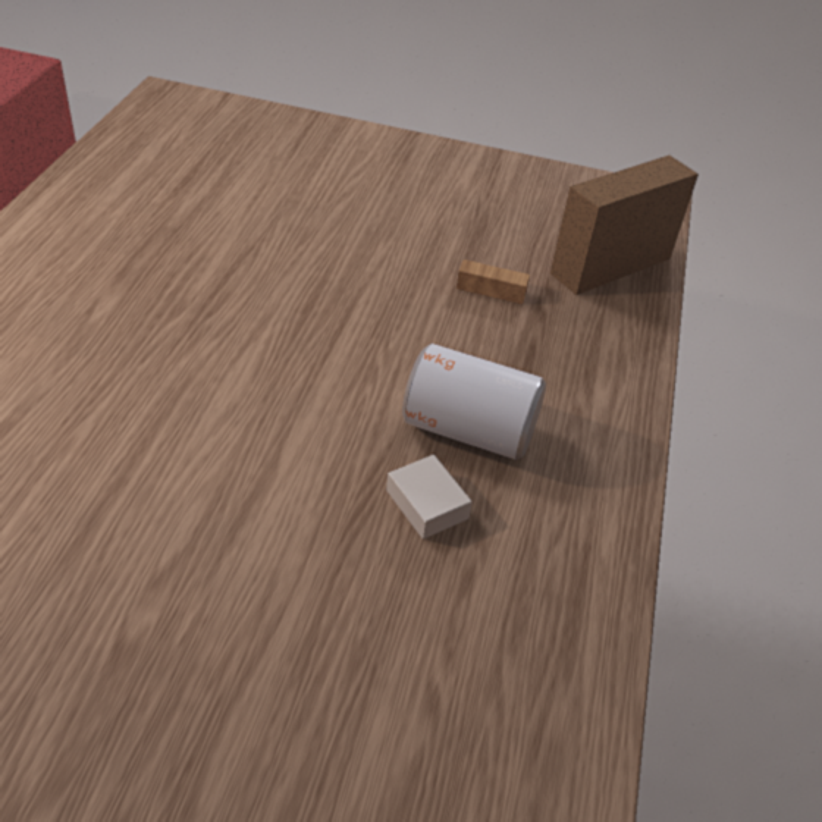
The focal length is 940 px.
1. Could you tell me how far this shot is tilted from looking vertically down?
45 deg
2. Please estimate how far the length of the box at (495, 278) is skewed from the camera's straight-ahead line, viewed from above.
79 deg
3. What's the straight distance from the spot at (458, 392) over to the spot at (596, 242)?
279 mm
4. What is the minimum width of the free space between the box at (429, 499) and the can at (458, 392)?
26 mm
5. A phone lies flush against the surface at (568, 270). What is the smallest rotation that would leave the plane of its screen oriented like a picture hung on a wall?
0 deg
